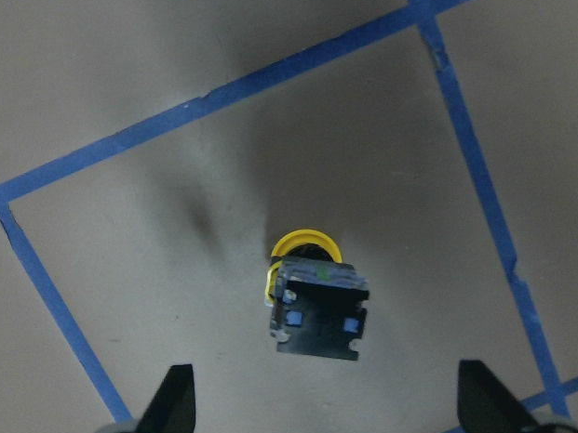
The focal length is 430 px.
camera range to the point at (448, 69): 22.2 cm.
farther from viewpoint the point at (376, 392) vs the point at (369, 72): The point at (376, 392).
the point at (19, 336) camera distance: 23.7 cm.
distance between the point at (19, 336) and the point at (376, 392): 20.5 cm.
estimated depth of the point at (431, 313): 24.8 cm.
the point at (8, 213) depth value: 22.4 cm.
